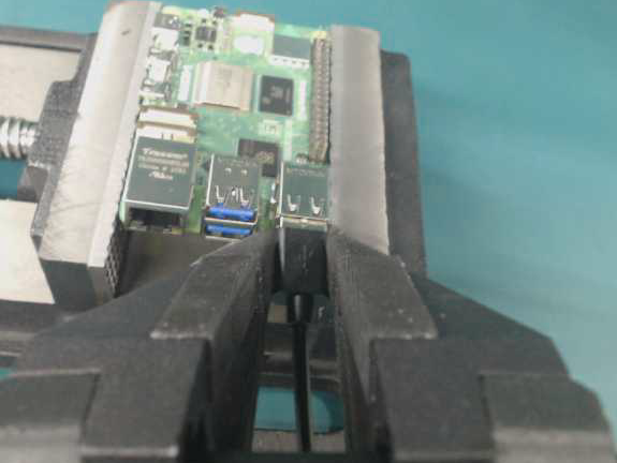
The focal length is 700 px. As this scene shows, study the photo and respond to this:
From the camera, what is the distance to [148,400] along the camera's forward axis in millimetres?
76

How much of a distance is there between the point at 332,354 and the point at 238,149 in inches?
2.66

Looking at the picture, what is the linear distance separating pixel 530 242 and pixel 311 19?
14.2 centimetres

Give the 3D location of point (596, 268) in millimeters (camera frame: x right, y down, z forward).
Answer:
(113, 15, 274)

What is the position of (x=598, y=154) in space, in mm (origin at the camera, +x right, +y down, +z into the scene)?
(128, -34, 308)

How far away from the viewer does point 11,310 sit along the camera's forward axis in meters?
0.195

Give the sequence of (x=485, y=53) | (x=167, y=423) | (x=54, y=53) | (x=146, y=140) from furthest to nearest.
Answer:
(x=485, y=53) > (x=54, y=53) > (x=146, y=140) > (x=167, y=423)

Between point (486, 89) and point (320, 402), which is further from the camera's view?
point (486, 89)

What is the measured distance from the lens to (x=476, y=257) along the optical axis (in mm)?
267

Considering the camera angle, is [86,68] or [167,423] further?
[86,68]

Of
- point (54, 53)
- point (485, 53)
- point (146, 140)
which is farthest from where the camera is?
point (485, 53)

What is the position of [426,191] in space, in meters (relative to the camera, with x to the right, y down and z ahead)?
(0.048, -0.016, 0.281)

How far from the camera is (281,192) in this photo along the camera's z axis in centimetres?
18.2

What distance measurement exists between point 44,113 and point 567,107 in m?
0.229

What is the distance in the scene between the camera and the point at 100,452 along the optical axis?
68 millimetres

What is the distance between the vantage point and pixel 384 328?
0.307 feet

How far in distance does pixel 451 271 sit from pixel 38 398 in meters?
0.205

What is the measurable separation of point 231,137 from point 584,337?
149 mm

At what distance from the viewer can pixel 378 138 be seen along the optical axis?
0.219 m

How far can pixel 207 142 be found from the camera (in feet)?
0.659

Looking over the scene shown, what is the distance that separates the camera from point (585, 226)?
0.285 meters

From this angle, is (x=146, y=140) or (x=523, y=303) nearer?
(x=146, y=140)
